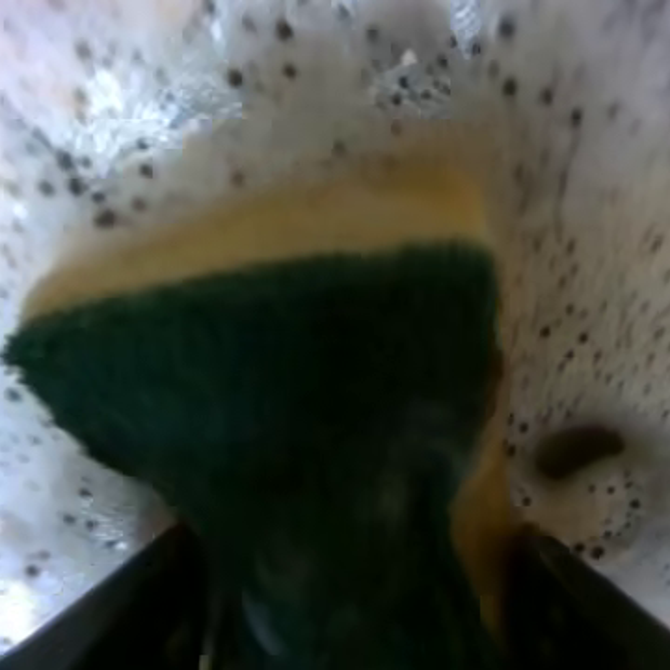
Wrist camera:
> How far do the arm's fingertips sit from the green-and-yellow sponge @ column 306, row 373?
43 mm
